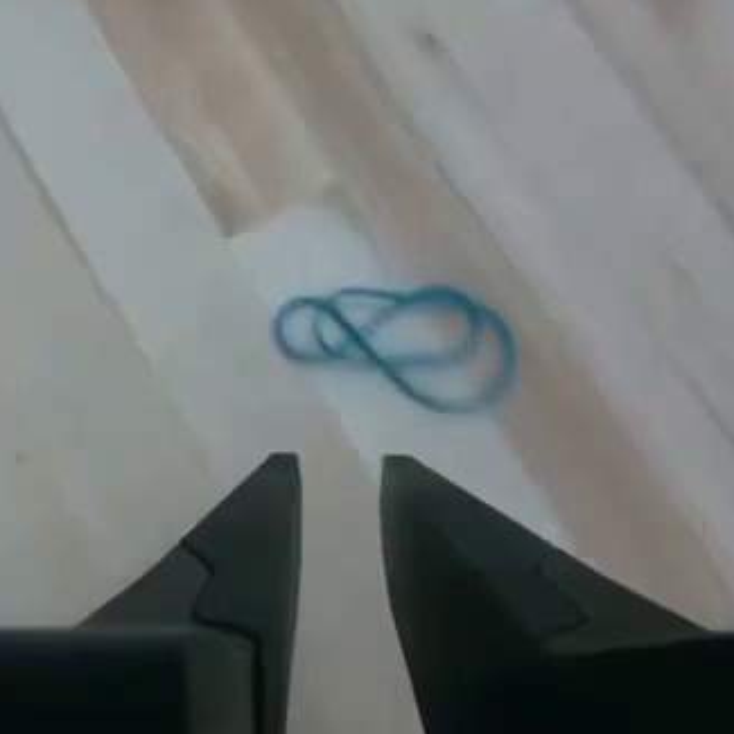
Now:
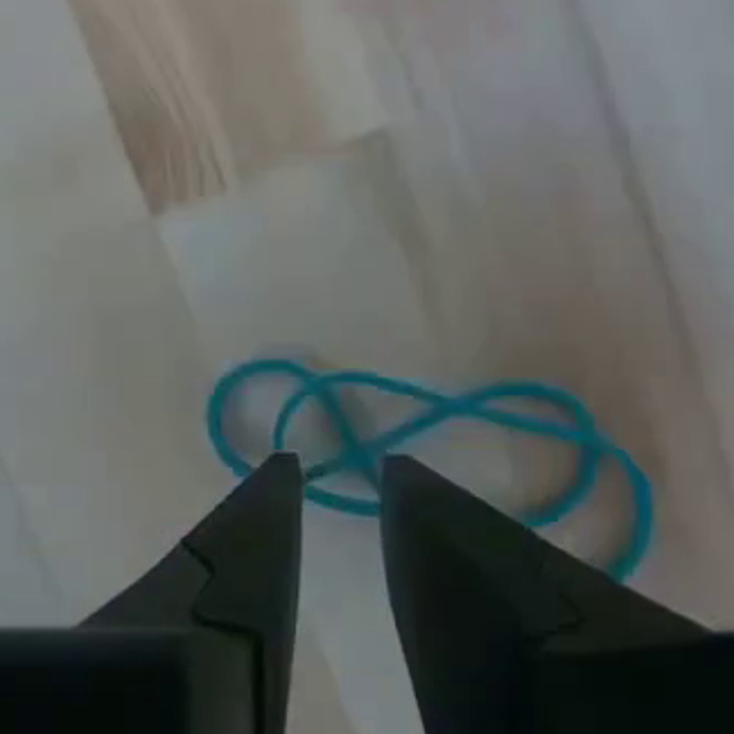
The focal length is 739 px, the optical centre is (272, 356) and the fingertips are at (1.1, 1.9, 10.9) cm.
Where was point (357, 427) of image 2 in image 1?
[353, 323]
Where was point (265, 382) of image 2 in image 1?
[300, 313]
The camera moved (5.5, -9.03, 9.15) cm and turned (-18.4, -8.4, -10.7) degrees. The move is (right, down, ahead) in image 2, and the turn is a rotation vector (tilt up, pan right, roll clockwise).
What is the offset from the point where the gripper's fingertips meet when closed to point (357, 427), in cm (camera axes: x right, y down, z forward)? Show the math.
Same point in image 1: (353, 323)
Lens distortion: small
With the camera's turn undone = (353, 323) rotated by (18.4, 8.4, 10.7) degrees = (504, 98)
Parallax in y = 98 − 427 = -329 px
Pixels from centre = 98 − 356 = -258 px
Depth = (focal length × move down − pixels from centre × move ahead) / parallax = (739 × (-9.03) − (-258) × 9.15) / (-329) = (-6673.17 − (-2360.7)) / (-329) = -4312.47 / (-329) = 13.1 cm
Right of the camera = (x − centre x) × depth / focal length = (357 − 272) × 13.1 / 739 = 1.5 cm
Down from the camera = (y − centre y) × depth / focal length = (427 − 356) × 13.1 / 739 = 1.3 cm
From the fingertips = (right, down, depth) − fingertips = (1.5, 1.3, 13.1) − (1.1, 1.9, 10.9) = (0.4, -0.6, 2.2) cm
Would closing now pinch that exact spot? no
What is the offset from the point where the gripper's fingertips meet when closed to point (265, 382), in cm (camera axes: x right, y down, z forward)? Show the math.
Same point in image 1: (300, 313)
Lens distortion: small
With the camera's turn undone = (300, 313) rotated by (18.4, 8.4, 10.7) degrees = (448, 77)
Parallax in y = 77 − 382 = -305 px
Pixels from centre = 77 − 356 = -279 px
Depth = (focal length × move down − pixels from centre × move ahead) / parallax = (739 × (-9.03) − (-279) × 9.15) / (-305) = (-6673.17 − (-2552.85)) / (-305) = -4120.32 / (-305) = 13.5 cm
Right of the camera = (x − centre x) × depth / focal length = (265 − 272) × 13.5 / 739 = -0.1 cm
Down from the camera = (y − centre y) × depth / focal length = (382 − 356) × 13.5 / 739 = 0.5 cm
From the fingertips = (right, down, depth) − fingertips = (-0.1, 0.5, 13.5) − (1.1, 1.9, 10.9) = (-1.2, -1.4, 2.6) cm
Would closing now pinch that exact spot? no
